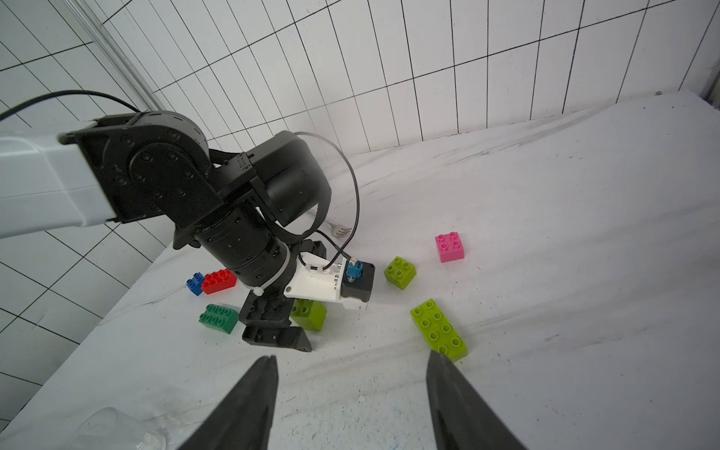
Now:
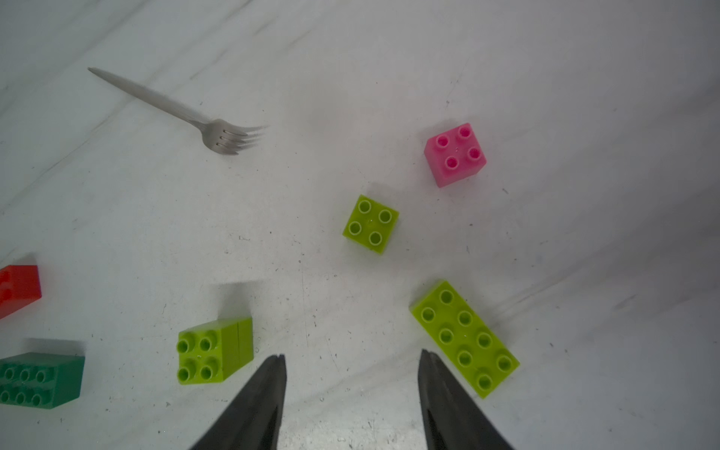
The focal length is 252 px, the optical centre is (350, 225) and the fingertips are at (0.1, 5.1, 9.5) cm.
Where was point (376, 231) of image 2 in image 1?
[400, 270]
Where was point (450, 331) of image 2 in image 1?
[427, 319]
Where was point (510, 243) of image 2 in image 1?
[478, 294]
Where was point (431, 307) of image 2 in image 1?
[420, 307]
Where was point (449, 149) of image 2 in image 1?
[444, 241]
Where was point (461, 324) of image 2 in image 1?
[434, 318]
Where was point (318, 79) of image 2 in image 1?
[390, 212]
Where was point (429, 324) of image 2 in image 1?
[418, 317]
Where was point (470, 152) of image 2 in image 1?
[454, 243]
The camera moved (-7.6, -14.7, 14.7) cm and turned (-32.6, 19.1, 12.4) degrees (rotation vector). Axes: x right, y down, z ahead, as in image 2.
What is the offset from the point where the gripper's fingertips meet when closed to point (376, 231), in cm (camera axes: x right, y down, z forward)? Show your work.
In image 1: (400, 270)
Lens distortion: small
Without the rotation = (400, 270) rotated by (32.6, -19.1, -12.4) degrees = (306, 118)
Parallax in y = 118 − 231 = -113 px
Pixels from centre = 118 − 225 = -107 px
Depth = (focal length × move down − pixels from centre × move ahead) ÷ parallax = (252 × (-14.7) − (-107) × 14.7) ÷ (-113) = (-3704.4 − (-1572.9)) ÷ (-113) = -2131.5 ÷ (-113) = 18.9 cm
Right of the camera = (x − centre x) × depth ÷ focal length = (376 − 350) × 18.9 ÷ 252 = 1.9 cm
Down from the camera = (y − centre y) × depth ÷ focal length = (231 − 225) × 18.9 ÷ 252 = 0.4 cm
From the fingertips = (right, down, depth) − fingertips = (1.9, 0.4, 18.9) − (0.1, 5.1, 9.5) = (1.8, -4.7, 9.4) cm
Between the fingers? no
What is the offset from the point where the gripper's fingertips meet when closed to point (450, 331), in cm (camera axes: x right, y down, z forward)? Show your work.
In image 1: (427, 319)
Lens distortion: small
Without the rotation = (427, 319) rotated by (32.6, -19.1, -12.4) degrees = (340, 161)
Parallax in y = 161 − 331 = -170 px
Pixels from centre = 161 − 225 = -64 px
Depth = (focal length × move down − pixels from centre × move ahead) ÷ parallax = (252 × (-14.7) − (-64) × 14.7) ÷ (-170) = (-3704.4 − (-940.8)) ÷ (-170) = -2763.6 ÷ (-170) = 16.3 cm
Right of the camera ≈ 6.5 cm
Down from the camera ≈ 6.4 cm
From the fingertips = (right, down, depth) − fingertips = (6.5, 6.4, 16.3) − (0.1, 5.1, 9.5) = (6.4, 1.3, 6.8) cm
Between the fingers? no
